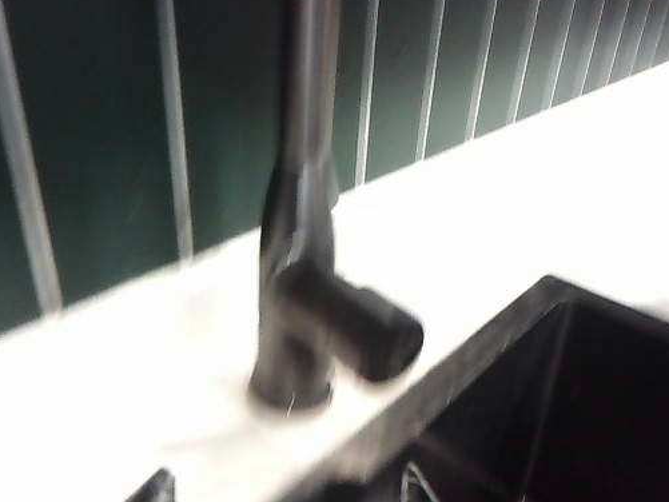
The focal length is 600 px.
[request] Measure the straight-line distance from the grey lever handle seen at (354, 322) to the spot at (505, 218).
[reply] 336 mm
[request] depth from camera for the spot at (22, 34)
[reply] 243 mm
[request] Distance of the grey lever handle seen at (354, 322) from the lens?
[reply] 266 mm
[request] Could you estimate how far the spot at (528, 142) is from the camera?
[reply] 617 mm
